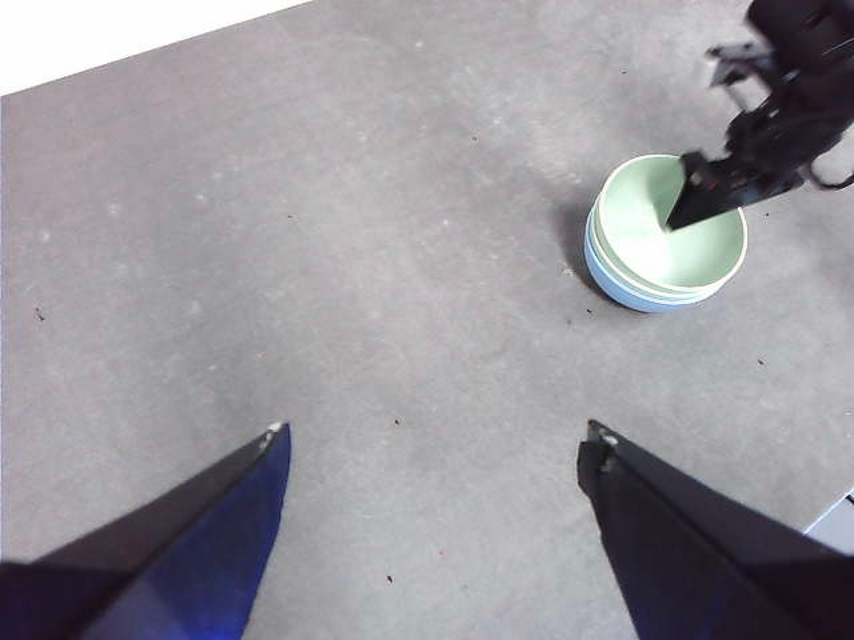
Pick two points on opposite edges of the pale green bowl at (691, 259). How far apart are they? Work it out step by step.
True span ≈ 13.4 cm
Edge pixels: (608, 180), (727, 279)
Apparent span = sqrt((727 - 608)^2 + (279 - 180)^2) = 155 px
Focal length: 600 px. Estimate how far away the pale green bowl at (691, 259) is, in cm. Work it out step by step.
Depth = focal length * true span / apparent span = 600 * 13.4 / 155 = 51.9 cm
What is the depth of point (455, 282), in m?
0.591
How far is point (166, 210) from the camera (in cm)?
60.4
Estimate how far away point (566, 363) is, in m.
0.559
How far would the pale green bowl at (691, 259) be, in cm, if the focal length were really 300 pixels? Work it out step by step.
Depth = focal length * true span / apparent span = 300 * 13.4 / 155 = 25.9 cm
